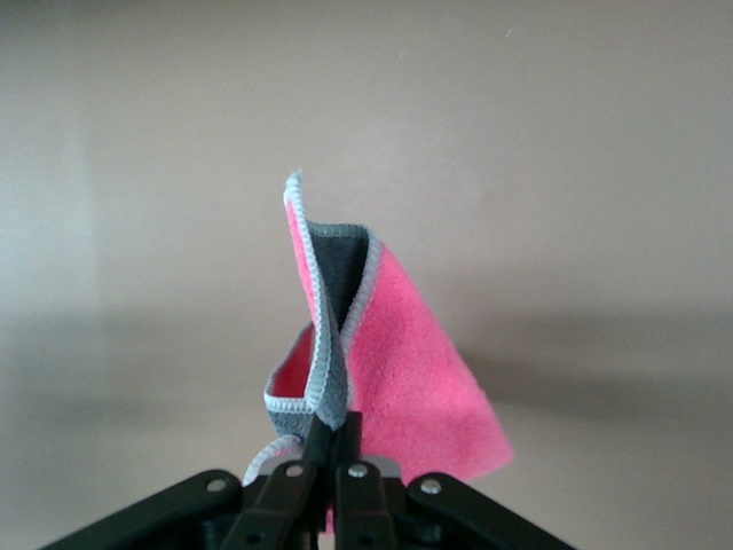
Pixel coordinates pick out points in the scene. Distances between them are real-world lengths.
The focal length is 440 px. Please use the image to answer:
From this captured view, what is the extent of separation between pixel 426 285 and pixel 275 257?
0.163 m

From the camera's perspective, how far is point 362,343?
0.542ft

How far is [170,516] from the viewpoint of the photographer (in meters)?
0.098

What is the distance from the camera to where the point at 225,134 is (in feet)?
1.555

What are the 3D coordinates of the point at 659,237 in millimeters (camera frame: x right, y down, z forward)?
(243, -33, 369)

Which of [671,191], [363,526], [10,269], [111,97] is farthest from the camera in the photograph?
[10,269]

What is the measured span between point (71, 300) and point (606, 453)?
62.3cm

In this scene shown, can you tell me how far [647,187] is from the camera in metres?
0.368

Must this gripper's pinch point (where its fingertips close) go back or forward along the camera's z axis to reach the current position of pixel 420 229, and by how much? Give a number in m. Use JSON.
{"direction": "forward", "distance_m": 0.260}

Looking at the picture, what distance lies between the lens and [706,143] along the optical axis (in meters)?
0.354

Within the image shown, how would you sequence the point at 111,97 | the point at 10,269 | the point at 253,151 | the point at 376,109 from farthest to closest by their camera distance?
1. the point at 10,269
2. the point at 111,97
3. the point at 253,151
4. the point at 376,109

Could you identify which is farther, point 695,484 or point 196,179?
point 196,179

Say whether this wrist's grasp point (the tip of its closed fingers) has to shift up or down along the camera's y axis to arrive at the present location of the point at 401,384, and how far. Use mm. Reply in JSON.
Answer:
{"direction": "up", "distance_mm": 19}

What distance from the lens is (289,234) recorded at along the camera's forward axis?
0.463 m

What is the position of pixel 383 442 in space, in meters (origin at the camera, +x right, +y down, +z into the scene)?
(0.005, 0.062, 0.166)

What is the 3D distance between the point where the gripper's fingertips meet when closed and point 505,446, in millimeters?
74

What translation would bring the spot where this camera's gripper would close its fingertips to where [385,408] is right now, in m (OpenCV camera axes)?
(0.017, -0.010, 0.003)

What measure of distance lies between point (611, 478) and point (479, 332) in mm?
173

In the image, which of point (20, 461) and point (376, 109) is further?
point (20, 461)

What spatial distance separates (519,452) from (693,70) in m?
0.357

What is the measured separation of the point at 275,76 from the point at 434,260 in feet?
0.819

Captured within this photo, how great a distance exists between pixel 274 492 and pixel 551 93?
392 millimetres

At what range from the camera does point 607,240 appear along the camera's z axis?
380mm

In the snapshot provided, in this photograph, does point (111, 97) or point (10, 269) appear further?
point (10, 269)

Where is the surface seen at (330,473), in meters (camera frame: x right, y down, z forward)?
(-0.011, 0.057, 0.129)

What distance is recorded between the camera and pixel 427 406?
6.81 inches

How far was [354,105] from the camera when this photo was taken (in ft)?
1.418
